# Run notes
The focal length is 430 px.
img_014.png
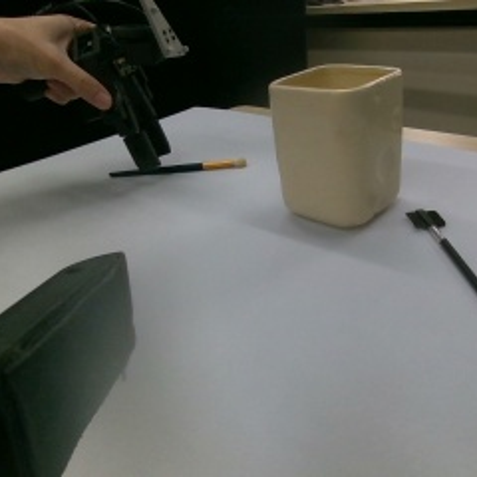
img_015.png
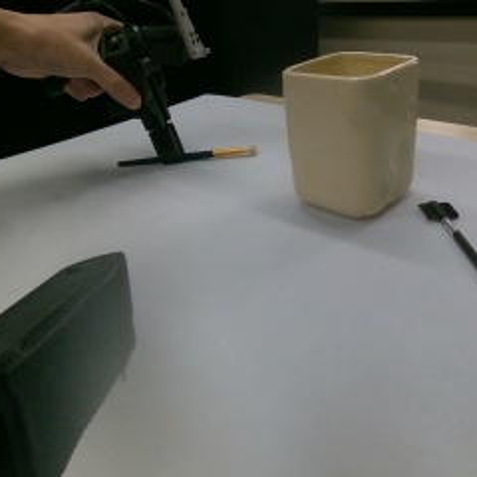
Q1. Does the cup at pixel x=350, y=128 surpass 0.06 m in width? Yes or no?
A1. yes

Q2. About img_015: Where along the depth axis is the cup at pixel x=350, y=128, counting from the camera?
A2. 0.299 m

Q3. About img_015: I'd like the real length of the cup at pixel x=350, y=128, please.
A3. 0.139 m

